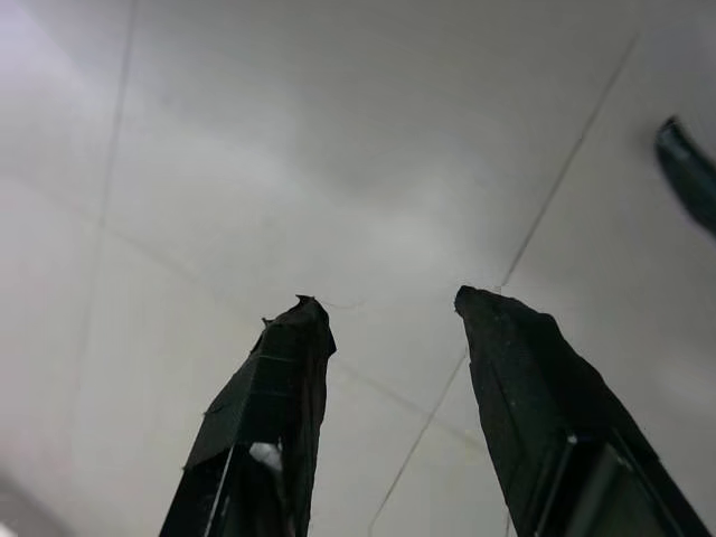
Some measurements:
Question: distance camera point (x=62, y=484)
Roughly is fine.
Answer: Approximately 36 in.

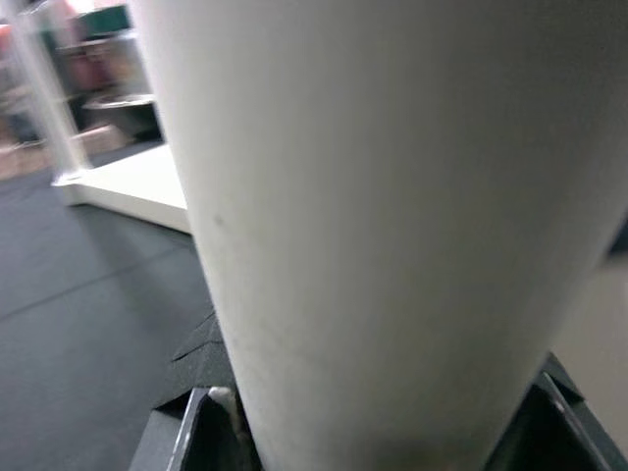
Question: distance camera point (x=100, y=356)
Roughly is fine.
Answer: Approximately 12 in.

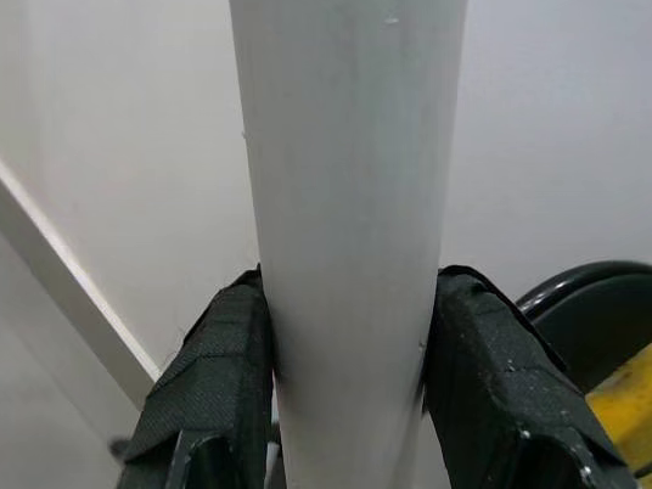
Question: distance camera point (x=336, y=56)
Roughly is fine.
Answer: Approximately 2 in.

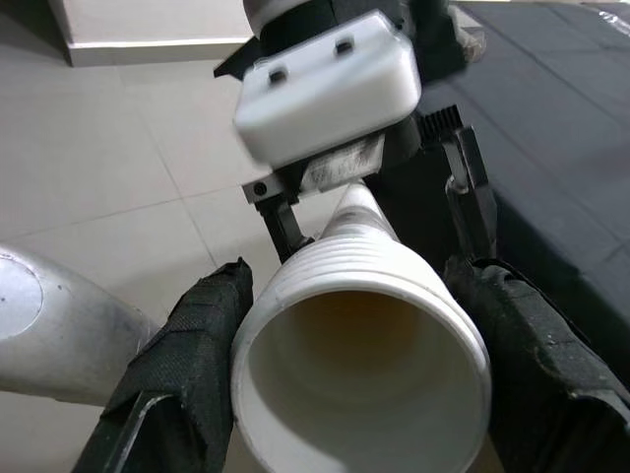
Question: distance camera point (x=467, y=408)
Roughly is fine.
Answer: Approximately 3 in.

